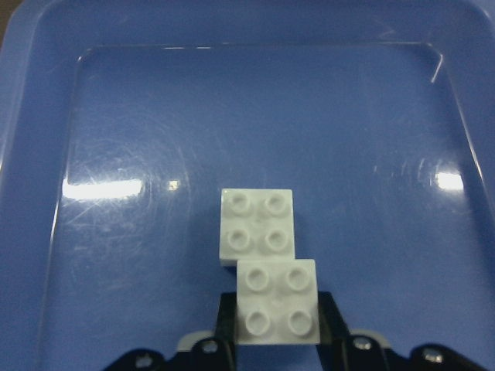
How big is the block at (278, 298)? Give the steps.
Actual size ≈ 3.1 cm
Edges: (278, 261), (278, 344)
Apparent size = 344 - 261 = 83 px
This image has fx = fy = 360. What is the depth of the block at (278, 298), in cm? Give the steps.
Distance = focal length * actual size / apparent size = 360 * 3.1 / 83 = 13.4 cm
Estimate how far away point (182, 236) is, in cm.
17.3
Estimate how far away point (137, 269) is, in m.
0.17
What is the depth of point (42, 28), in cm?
18.9
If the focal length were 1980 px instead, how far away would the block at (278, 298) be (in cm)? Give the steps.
Distance = focal length * actual size / apparent size = 1980 * 3.1 / 83 = 74.0 cm
